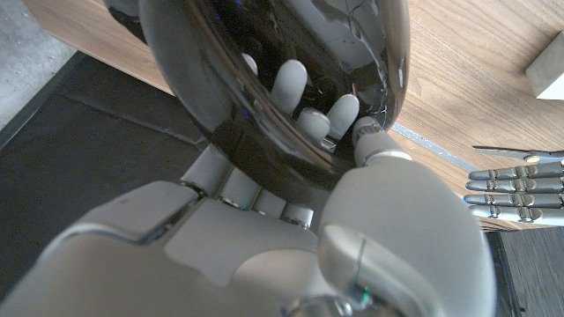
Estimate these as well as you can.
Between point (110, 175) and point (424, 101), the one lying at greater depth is point (110, 175).
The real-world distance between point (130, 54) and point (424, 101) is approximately 0.657 meters.
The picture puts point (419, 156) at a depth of 0.494 meters.
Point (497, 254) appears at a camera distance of 0.778 meters.
